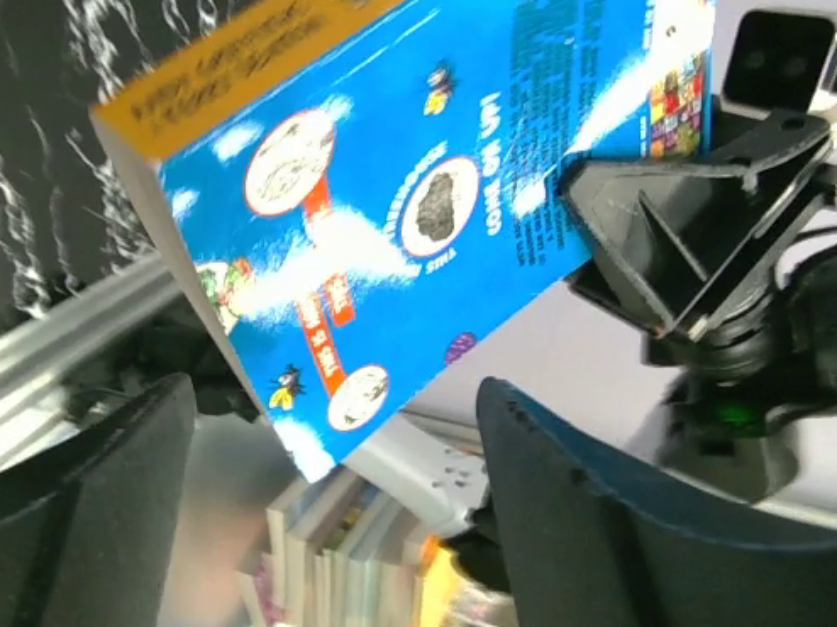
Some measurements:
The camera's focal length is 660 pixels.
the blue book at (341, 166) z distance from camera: 15.1 centimetres
